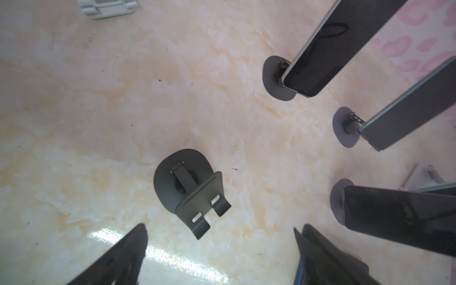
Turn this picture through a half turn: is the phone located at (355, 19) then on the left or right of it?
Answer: Left
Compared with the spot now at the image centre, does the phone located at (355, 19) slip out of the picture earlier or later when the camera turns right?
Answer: Later
